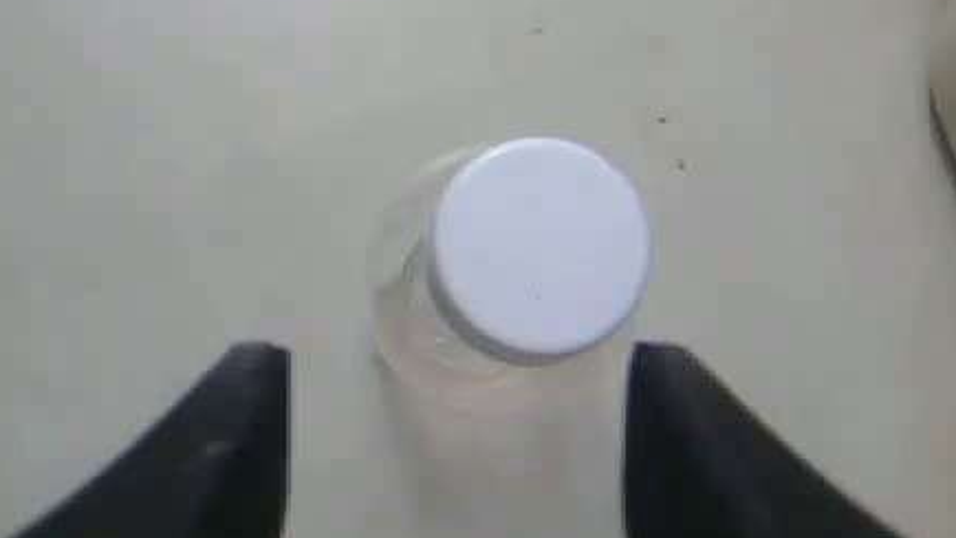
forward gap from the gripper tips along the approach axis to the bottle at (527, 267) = 6.6 centimetres
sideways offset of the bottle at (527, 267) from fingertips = 1.2 centimetres right
